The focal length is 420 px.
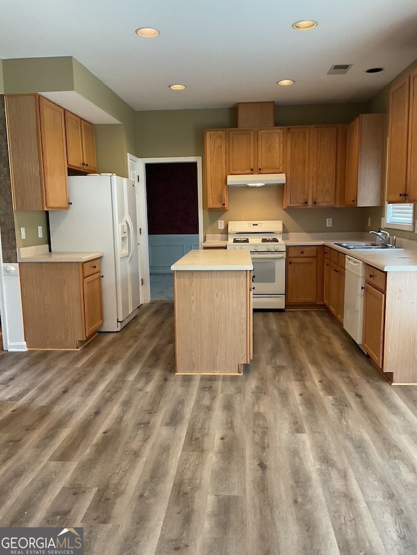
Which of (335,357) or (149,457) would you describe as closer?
(149,457)

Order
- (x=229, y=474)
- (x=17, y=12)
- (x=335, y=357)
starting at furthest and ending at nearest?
(x=335, y=357) → (x=17, y=12) → (x=229, y=474)

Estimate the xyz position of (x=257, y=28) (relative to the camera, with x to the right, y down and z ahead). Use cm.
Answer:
(36, -186, 318)

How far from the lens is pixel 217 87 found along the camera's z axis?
15.4 ft

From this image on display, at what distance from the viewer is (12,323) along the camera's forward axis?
4.05 metres

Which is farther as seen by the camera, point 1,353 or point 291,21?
point 1,353

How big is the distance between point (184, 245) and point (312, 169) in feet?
11.9

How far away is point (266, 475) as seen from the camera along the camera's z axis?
81.5 inches

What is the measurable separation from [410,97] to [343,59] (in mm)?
889

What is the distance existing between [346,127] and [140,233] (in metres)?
3.02

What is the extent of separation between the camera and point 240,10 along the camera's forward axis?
9.42 ft

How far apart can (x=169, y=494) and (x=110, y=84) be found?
401 cm

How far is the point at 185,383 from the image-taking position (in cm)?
321

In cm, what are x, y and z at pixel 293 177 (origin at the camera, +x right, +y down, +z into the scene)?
(109, -129, 544)

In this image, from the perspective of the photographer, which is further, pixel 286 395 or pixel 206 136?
pixel 206 136

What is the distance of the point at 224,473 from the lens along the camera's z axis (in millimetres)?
2098

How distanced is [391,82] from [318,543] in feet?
15.1

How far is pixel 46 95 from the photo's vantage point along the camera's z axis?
3.74m

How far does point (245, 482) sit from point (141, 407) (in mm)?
1023

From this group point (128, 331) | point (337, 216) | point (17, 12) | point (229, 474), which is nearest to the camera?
point (229, 474)

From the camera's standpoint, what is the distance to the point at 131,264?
521cm

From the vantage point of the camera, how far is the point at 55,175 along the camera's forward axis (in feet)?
13.1

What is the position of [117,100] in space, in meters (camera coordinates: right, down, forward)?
(-1.05, -2.04, 4.89)
